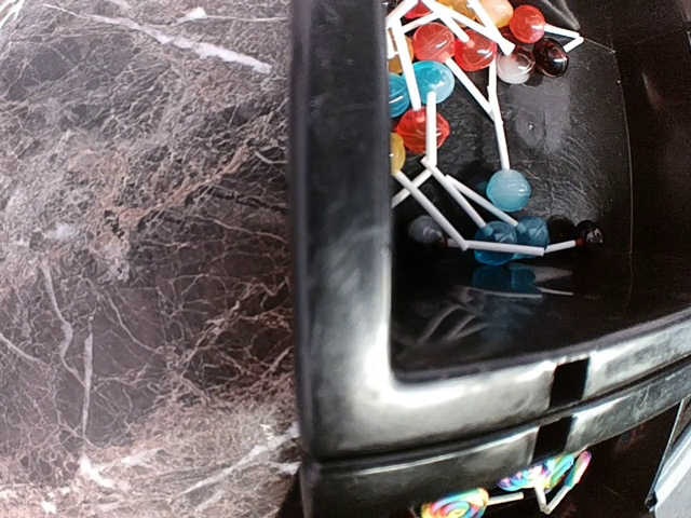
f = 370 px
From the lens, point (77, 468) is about 11.6 cm away.
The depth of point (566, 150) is 12.2 cm.
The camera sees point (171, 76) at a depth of 11.9 cm.
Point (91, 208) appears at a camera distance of 11.5 cm.
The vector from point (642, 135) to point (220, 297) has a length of 19.3 cm.
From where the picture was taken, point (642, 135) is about 12.1 cm away.
